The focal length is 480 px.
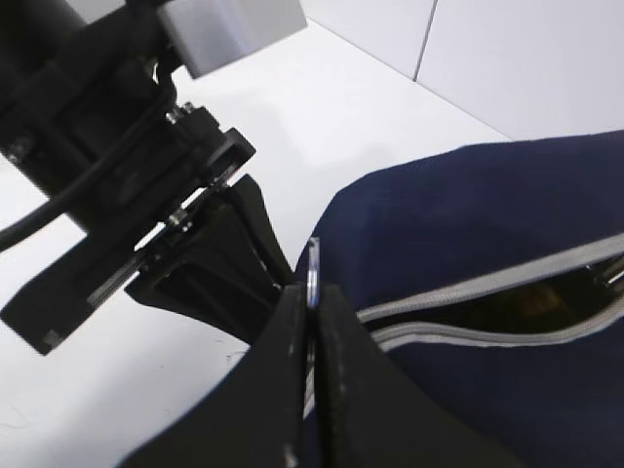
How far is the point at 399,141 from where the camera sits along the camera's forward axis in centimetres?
56.7

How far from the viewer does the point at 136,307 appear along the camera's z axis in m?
0.389

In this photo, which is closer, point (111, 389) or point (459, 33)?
point (111, 389)

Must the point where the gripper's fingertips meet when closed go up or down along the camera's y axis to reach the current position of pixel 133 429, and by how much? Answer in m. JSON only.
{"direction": "down", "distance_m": 0.118}

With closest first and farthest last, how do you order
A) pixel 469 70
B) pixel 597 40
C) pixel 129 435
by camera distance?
pixel 129 435 → pixel 597 40 → pixel 469 70

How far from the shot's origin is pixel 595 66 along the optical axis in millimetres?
498

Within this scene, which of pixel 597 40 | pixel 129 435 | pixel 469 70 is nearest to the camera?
pixel 129 435

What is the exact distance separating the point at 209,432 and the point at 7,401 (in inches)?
13.90

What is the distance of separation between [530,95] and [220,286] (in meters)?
0.493

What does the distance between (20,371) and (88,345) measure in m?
0.047

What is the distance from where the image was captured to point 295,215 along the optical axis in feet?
1.551

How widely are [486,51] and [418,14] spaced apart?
0.346ft

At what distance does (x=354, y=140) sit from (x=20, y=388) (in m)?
0.398

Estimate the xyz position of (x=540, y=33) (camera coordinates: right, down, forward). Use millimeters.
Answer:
(245, -198, 523)

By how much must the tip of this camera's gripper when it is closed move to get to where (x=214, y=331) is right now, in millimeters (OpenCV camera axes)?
(-78, 66, 256)

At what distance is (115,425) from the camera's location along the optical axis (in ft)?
1.072

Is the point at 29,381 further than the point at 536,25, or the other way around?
the point at 536,25

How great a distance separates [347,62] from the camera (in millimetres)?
686

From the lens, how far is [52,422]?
32.7 cm

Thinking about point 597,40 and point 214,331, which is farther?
point 597,40

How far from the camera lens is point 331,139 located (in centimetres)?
56.1

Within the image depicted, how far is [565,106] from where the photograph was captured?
0.538 m

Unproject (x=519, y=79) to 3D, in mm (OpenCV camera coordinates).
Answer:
(239, -160, 563)

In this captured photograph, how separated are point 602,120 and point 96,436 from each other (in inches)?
21.74

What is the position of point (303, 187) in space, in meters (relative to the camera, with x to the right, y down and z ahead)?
(-0.011, -0.030, 0.502)

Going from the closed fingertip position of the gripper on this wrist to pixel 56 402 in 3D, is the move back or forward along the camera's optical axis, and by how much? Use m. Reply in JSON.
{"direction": "forward", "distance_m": 0.215}

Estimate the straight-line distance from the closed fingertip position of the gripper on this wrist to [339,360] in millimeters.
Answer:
38
